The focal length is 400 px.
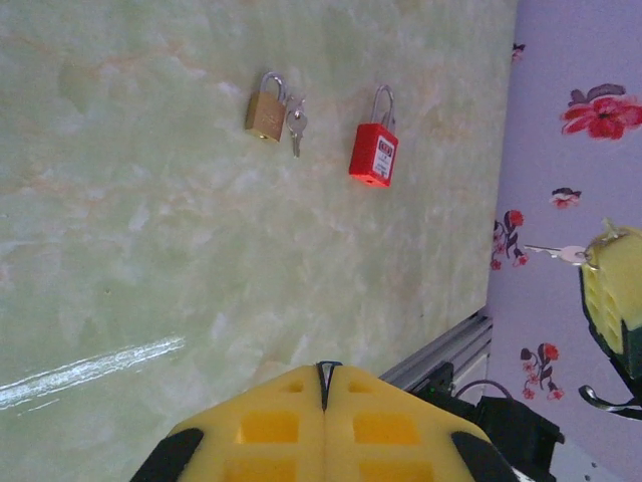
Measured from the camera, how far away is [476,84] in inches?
21.25

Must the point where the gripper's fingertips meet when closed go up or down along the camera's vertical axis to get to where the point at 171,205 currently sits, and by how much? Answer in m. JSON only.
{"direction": "up", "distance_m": 0.049}

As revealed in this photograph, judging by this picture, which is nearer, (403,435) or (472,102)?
(403,435)

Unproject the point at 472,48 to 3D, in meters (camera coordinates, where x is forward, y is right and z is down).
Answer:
(0.514, 0.200, -0.252)

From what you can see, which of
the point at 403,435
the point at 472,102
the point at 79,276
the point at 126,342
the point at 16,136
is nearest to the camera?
the point at 403,435

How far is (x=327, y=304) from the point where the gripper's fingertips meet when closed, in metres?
0.24

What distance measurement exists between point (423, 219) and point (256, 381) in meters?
0.28

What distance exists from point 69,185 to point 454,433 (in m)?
0.18

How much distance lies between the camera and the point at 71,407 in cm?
18.7

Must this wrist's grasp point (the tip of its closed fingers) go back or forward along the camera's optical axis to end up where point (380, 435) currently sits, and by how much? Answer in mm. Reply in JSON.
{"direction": "back", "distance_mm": 23}

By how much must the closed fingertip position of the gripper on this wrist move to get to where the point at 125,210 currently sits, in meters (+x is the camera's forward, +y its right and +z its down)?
(0.100, -0.098, -0.045)

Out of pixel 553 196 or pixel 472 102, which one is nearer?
pixel 472 102

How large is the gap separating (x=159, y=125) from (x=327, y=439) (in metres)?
0.19

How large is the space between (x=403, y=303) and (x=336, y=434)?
1.309 feet

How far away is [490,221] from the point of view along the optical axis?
0.67 m

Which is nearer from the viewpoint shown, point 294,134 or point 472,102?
point 294,134

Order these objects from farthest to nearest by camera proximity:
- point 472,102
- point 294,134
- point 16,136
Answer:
point 472,102, point 294,134, point 16,136

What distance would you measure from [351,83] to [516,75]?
0.51 meters

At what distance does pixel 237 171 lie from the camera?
9.64 inches

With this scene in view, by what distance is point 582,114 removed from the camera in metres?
0.64

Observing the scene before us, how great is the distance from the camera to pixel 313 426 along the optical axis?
2.56 inches

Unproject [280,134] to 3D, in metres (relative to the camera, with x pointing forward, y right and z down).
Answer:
(0.256, -0.026, -0.069)

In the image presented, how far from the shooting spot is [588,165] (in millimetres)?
639

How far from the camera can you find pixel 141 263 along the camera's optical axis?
20.5 cm

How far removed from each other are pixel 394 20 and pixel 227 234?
263 mm

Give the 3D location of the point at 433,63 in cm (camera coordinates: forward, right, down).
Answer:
(43.3, 12.5, -19.6)

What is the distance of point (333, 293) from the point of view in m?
0.34
